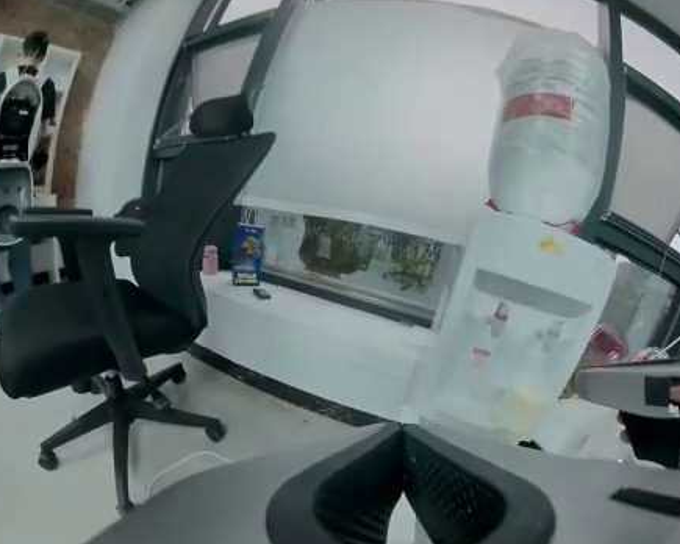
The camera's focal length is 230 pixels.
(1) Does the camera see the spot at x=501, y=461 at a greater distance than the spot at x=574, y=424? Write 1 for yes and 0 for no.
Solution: 0
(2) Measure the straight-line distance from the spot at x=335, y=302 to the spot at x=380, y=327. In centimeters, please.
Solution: Somewhere around 28cm.
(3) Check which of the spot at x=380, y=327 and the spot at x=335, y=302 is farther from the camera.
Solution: The farther one is the spot at x=335, y=302.
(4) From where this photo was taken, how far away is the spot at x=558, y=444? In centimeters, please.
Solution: Approximately 51cm.
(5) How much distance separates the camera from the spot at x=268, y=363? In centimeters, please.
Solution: About 96cm from the camera.
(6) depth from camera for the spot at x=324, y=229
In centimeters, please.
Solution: Looks like 122cm.
